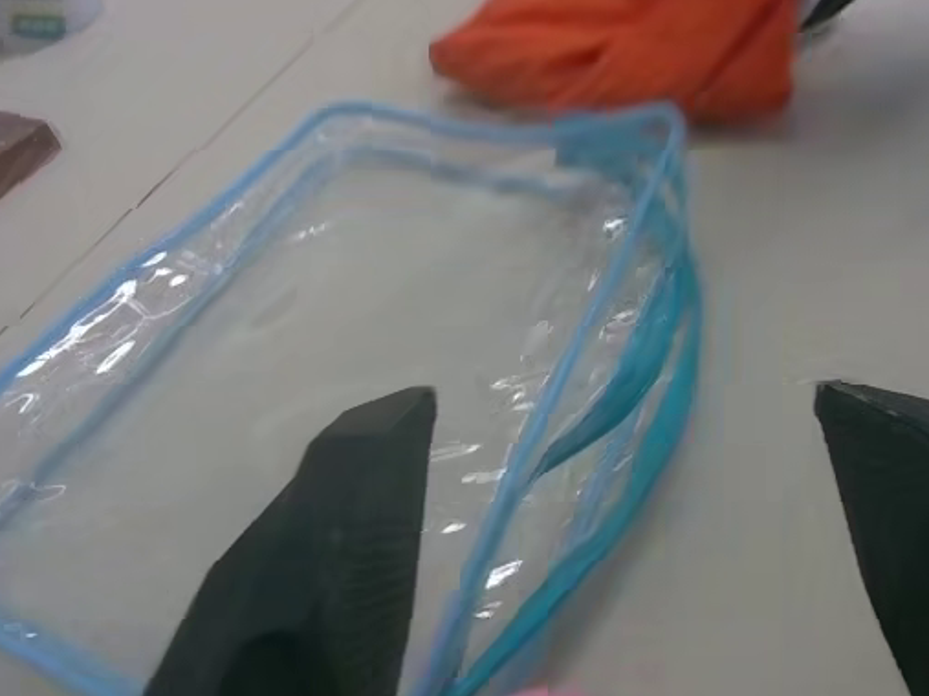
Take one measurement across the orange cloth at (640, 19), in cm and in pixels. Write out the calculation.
Real span ≈ 16.1 cm
Edges: (469, 19), (797, 19)
Apparent span = 797 - 469 = 328 px
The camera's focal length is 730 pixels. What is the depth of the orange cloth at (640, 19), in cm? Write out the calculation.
Depth = focal length · real span / apparent span = 730 · 16.1 / 328 = 35.8 cm
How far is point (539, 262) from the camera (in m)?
0.289
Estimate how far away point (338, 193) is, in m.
0.330
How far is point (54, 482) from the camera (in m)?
0.234
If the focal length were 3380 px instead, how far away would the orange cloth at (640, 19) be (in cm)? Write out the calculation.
Depth = focal length · real span / apparent span = 3380 · 16.1 / 328 = 165.9 cm
